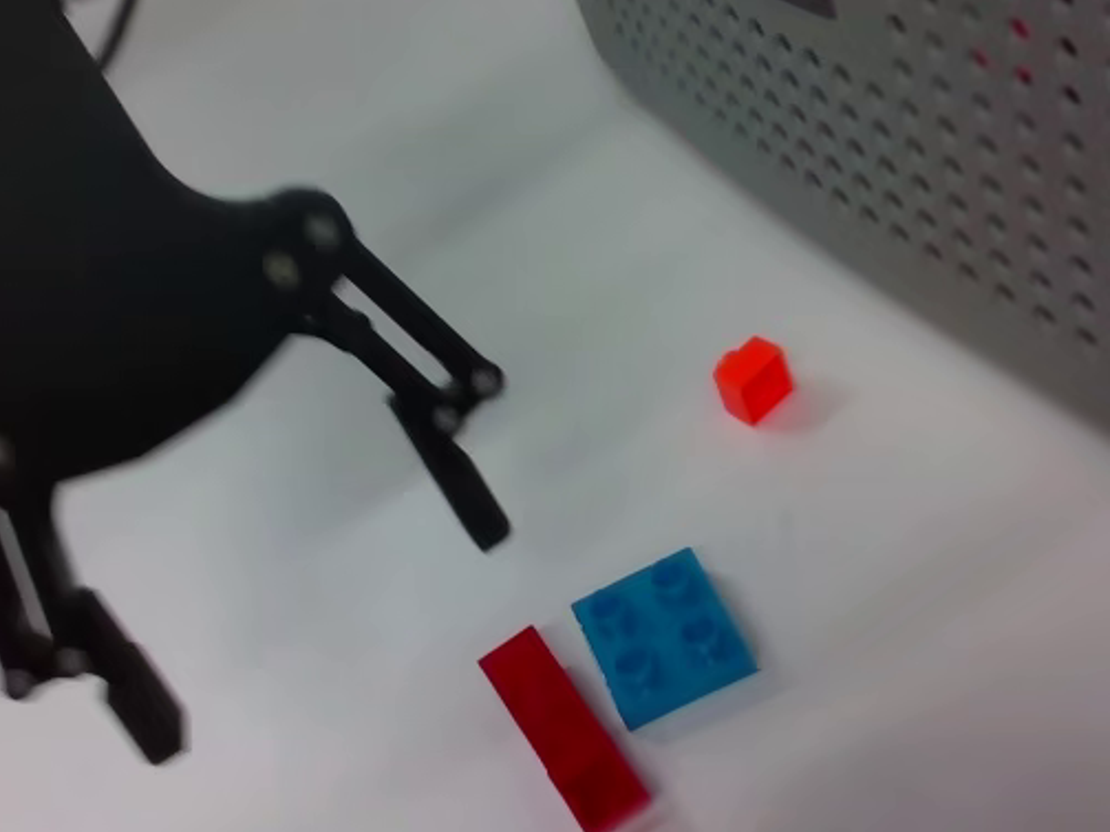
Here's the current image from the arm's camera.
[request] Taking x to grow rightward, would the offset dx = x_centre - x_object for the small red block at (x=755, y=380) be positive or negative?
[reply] negative
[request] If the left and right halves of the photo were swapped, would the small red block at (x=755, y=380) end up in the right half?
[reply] no
